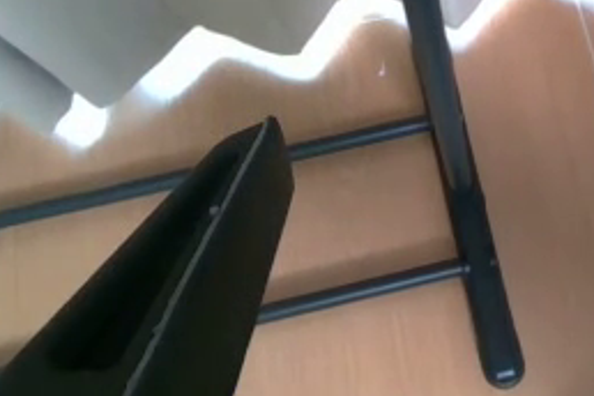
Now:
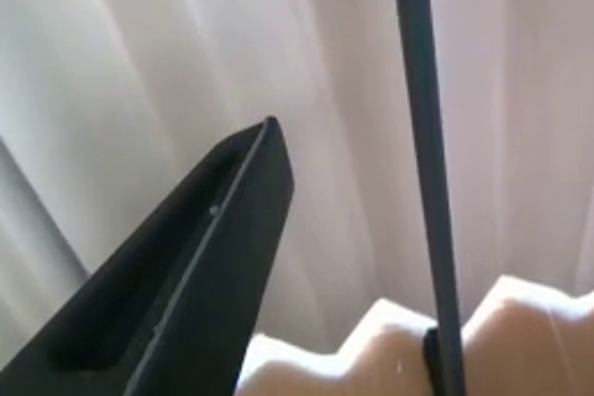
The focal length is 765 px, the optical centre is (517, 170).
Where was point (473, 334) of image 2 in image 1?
[478, 31]
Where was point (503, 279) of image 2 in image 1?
out of view
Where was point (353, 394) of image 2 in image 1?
[325, 102]
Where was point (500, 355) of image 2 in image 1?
[511, 58]
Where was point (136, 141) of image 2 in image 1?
out of view
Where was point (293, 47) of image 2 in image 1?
out of view
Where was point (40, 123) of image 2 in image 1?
out of view
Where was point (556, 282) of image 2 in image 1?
out of view
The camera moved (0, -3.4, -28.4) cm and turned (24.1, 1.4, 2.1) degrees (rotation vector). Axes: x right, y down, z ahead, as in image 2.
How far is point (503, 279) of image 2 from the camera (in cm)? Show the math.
In image 1: out of view, so can't triangulate
Estimated depth ≈ 120.5 cm
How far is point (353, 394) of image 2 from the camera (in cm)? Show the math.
In image 1: (325, 102)
Lens distortion: small
Corrected for the turn = (325, 102) rotated by (-24.1, -1.4, -2.1) degrees = (297, 443)
Shift in x = 297 − 353 = -56 px
Pixels from centre = 297 − 517 = -220 px
Depth = (focal length × move right − pixels from centre × move ahead) / shift = (765 × 0 − (-220) × (-28.4)) / (-56) = (0 − 6248) / (-56) = -6248 / (-56) = 111.6 cm
